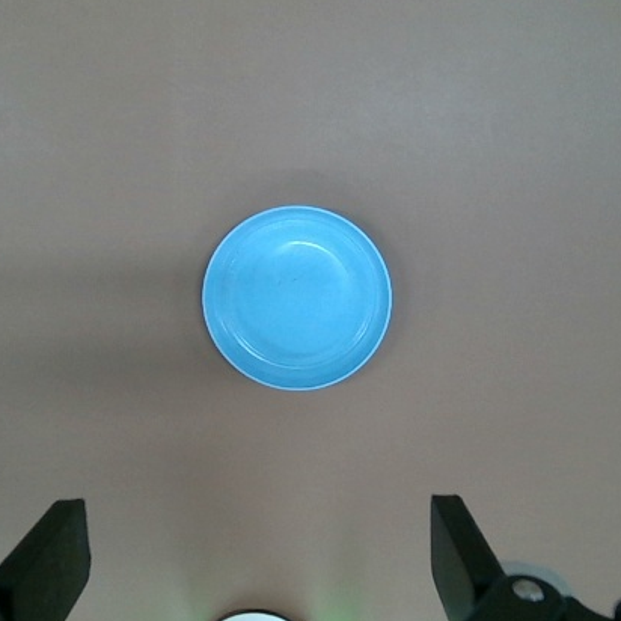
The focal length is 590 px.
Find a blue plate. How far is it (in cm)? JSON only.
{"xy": [296, 284], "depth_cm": 62.8}
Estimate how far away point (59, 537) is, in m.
0.13
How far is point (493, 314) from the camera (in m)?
0.63
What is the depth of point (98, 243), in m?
0.63
